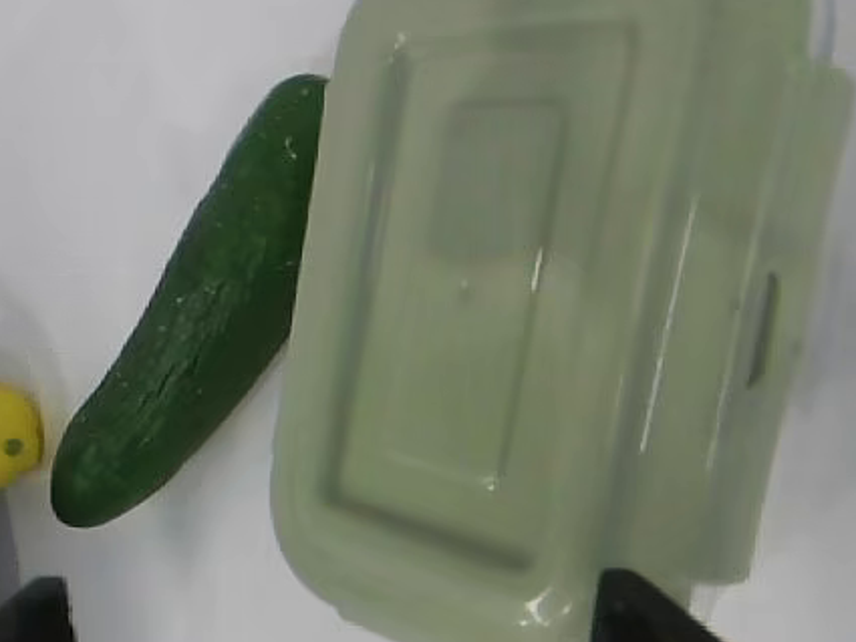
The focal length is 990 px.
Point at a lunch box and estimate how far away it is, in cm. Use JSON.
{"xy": [550, 312], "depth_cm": 17.6}
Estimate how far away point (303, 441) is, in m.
0.221
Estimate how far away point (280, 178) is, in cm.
26.8
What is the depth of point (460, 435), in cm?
19.0
